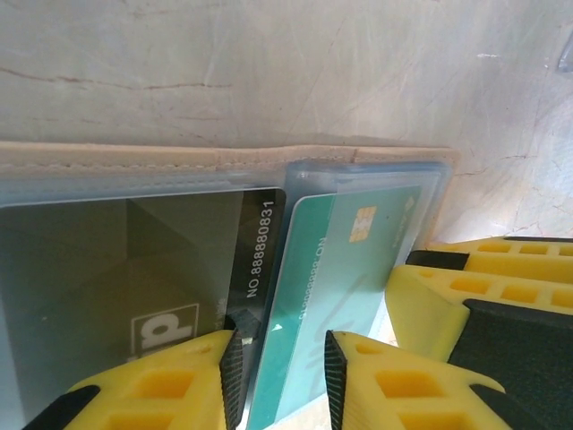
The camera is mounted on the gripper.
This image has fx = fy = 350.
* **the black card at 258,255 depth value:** 0.084 m.
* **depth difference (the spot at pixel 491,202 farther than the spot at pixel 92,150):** 0.110 m.
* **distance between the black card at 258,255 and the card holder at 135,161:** 0.035 m.
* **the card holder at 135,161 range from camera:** 0.066 m.
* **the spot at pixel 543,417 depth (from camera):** 0.080 m.
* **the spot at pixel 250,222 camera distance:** 0.079 m.
